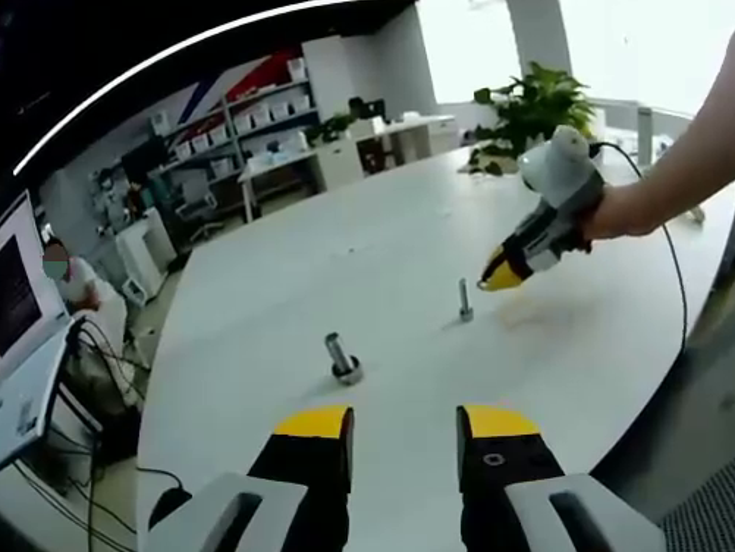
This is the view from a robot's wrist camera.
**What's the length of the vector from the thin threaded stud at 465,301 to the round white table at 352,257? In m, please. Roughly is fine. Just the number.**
0.31

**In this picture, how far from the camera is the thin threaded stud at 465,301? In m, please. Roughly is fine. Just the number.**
0.39

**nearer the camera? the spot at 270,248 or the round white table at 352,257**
round white table at 352,257

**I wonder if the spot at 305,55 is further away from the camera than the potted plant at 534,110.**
Yes.

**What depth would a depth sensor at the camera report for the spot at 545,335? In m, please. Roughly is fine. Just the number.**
0.34

